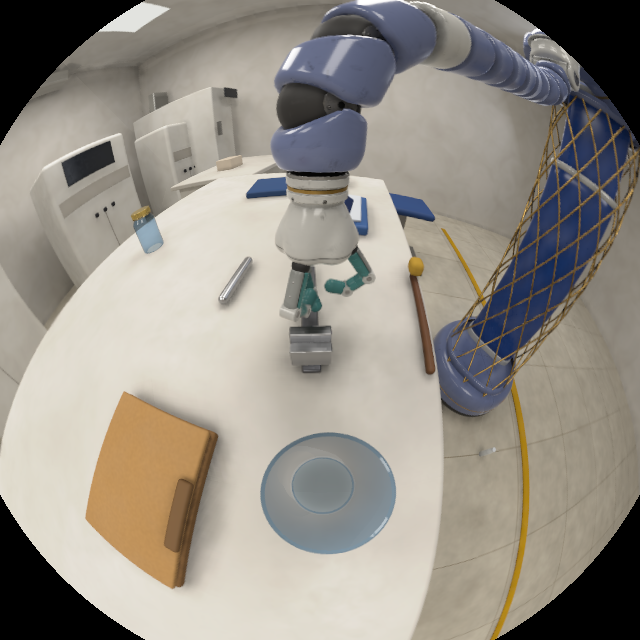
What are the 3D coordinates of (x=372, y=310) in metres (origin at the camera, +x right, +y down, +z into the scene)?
(0.085, -0.015, 0.347)

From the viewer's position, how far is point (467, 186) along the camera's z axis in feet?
7.571

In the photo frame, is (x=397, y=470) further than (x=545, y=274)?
No

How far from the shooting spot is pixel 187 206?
28.79 inches

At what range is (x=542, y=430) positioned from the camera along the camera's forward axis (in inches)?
30.36

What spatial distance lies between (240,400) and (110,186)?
8.959 feet

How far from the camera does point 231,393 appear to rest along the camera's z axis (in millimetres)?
250

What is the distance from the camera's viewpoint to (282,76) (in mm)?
88

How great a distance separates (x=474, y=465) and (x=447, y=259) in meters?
1.857

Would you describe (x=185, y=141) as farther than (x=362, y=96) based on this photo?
Yes

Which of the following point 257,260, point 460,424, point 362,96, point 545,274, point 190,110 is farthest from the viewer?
point 190,110

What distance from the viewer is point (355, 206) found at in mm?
562

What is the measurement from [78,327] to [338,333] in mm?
619

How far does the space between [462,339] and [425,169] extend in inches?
104.83

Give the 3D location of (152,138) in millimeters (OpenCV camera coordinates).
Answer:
(-2108, -2284, 1488)

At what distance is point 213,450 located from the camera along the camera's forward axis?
0.646 feet

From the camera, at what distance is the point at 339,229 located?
0.630ft

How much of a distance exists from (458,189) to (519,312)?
9.064ft

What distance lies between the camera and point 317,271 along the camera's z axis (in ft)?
1.346

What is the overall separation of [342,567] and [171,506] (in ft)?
0.599

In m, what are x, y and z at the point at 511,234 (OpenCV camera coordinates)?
(3.336, -1.489, 2.587)

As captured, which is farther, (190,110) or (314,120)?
(190,110)

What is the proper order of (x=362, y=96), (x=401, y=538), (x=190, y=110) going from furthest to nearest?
(x=190, y=110)
(x=401, y=538)
(x=362, y=96)
